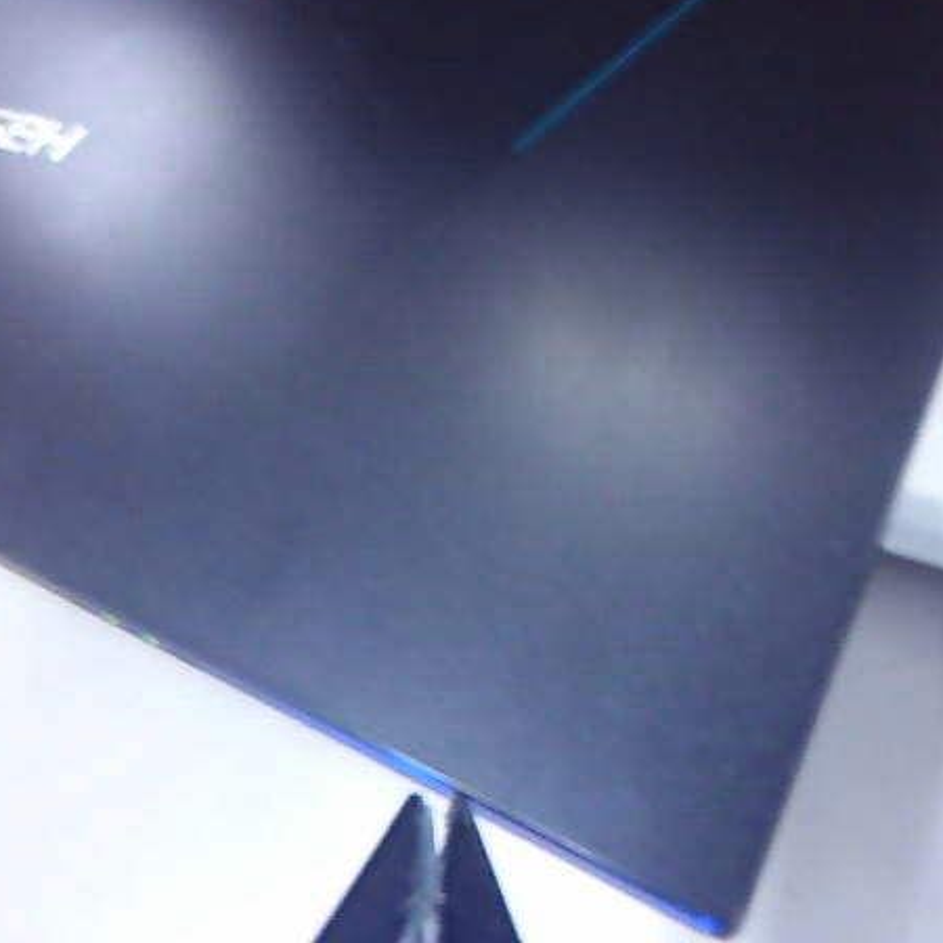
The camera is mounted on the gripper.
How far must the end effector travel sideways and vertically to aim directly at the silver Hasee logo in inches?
Left by 3.7 inches; up by 1.4 inches
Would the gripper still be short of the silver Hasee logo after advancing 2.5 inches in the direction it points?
Yep
